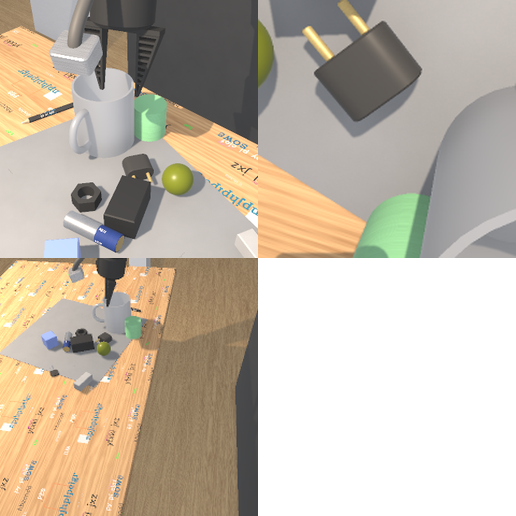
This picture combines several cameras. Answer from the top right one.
The vector from the charger near [365, 67] to the spot at pixel [506, 137] has a length of 64 mm.
The distance between the lens and the charger near [365, 67] is 173 mm.
The spot at pixel [368, 149] lies at roughly 212 mm from the camera.
The camera is separated from the spot at pixel [506, 137] by 140 mm.
Looking through the camera, the spot at pixel [403, 244] is about 182 mm away.
The spot at pixel [448, 7] has a depth from the camera of 179 mm.
From the lens, the spot at pixel [502, 22] is about 177 mm away.
The distance from the spot at pixel [403, 244] to the spot at pixel [448, 7] is 99 mm.
